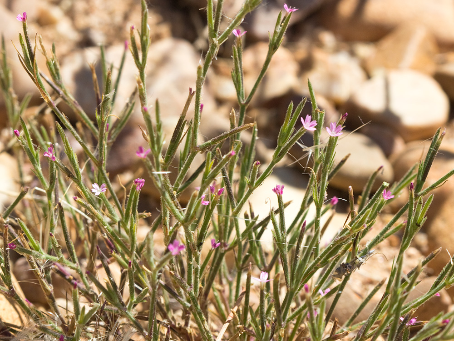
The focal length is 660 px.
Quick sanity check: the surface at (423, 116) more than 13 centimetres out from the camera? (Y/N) Y
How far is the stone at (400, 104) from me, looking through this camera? approx. 25.6 centimetres
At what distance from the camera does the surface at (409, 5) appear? approx. 30.0 centimetres
